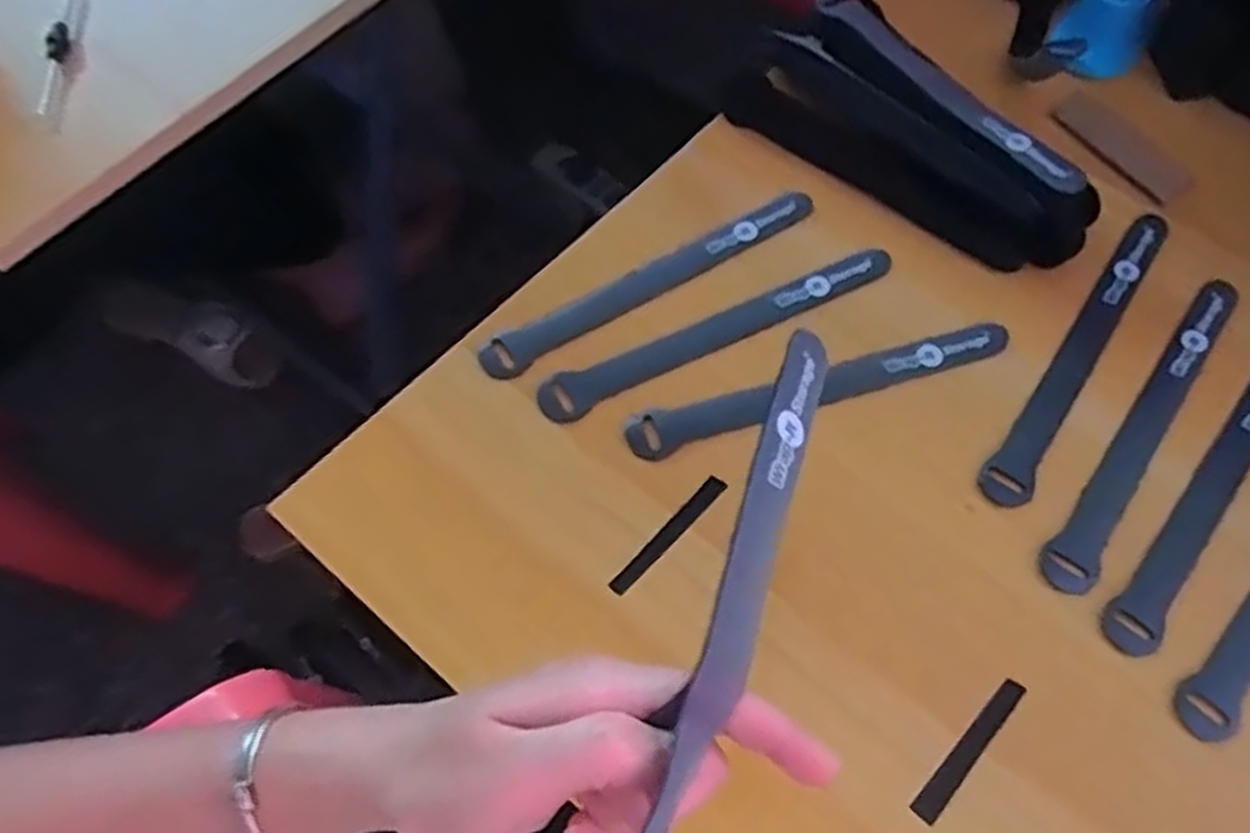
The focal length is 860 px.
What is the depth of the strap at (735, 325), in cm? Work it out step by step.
Edge pixels: (541, 408), (883, 250)
Actual span ≈ 19.9 cm
Span in the image = √((883 − 541)² + (408 − 250)²) = 377 px
Distance from the camera = focal length × actual span / span in the image = 860 × 19.9 / 377 = 45.4 cm
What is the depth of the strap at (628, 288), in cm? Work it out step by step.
Edge pixels: (481, 368), (813, 202)
Actual span ≈ 20.2 cm
Span in the image = √((813 − 481)² + (368 − 202)²) = 371 px
Distance from the camera = focal length × actual span / span in the image = 860 × 20.2 / 371 = 46.8 cm
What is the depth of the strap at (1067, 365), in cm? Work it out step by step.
Edge pixels: (1144, 214), (995, 505)
Actual span ≈ 17.2 cm
Span in the image = √((1144 − 995)² + (505 − 214)²) = 327 px
Distance from the camera = focal length × actual span / span in the image = 860 × 17.2 / 327 = 45.2 cm
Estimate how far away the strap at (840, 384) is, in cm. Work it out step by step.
Edge pixels: (626, 444), (1004, 327)
Actual span ≈ 20.3 cm
Span in the image = √((1004 − 626)² + (444 − 327)²) = 396 px
Distance from the camera = focal length × actual span / span in the image = 860 × 20.3 / 396 = 44.1 cm
